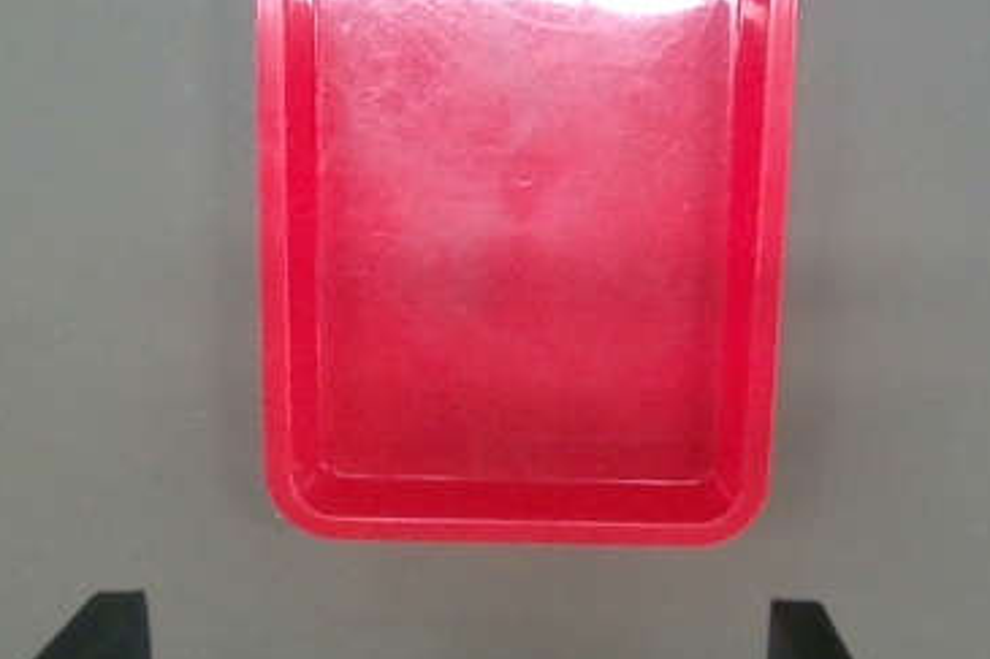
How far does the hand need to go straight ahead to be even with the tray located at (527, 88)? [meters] 0.399m.
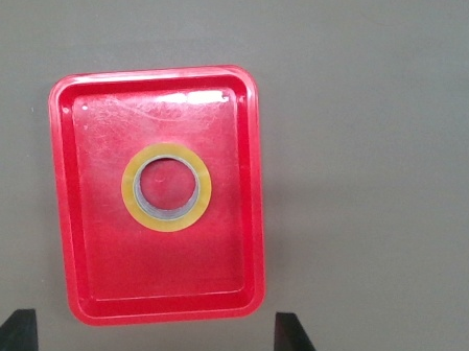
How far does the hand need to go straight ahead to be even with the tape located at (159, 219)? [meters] 0.344m.
